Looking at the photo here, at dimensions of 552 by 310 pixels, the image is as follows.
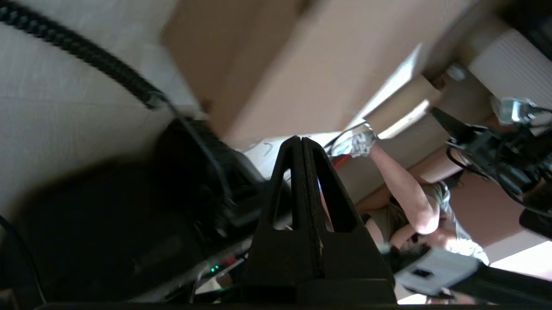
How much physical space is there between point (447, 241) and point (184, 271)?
1.133 metres

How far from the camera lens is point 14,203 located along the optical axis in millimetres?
453

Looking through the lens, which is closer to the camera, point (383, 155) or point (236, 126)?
point (236, 126)

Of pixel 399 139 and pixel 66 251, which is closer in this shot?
pixel 66 251

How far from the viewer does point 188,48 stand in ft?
1.036

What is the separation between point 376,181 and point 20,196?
130.7cm

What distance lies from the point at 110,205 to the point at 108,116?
0.442 ft

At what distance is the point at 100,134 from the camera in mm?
435

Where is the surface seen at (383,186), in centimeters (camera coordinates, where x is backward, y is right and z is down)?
(-137.0, 53.0, 13.5)

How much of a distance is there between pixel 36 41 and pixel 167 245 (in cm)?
27.1

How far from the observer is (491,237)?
4.726ft

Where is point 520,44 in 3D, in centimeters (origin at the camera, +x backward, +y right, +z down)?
(-81.1, 71.9, -33.5)

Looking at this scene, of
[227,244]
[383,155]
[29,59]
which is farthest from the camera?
[383,155]

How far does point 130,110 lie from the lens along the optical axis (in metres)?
0.427

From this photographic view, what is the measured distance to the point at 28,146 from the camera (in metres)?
0.376

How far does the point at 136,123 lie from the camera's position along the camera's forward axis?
462 mm

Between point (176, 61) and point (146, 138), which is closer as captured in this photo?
point (176, 61)

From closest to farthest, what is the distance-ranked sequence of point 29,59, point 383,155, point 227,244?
1. point 29,59
2. point 227,244
3. point 383,155

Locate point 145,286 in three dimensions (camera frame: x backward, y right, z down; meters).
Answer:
(-0.338, -0.158, 0.156)

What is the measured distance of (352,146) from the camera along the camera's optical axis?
1192 millimetres

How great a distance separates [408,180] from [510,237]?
2.531ft

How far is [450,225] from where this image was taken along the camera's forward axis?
1175 mm

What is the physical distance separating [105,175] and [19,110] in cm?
16.0
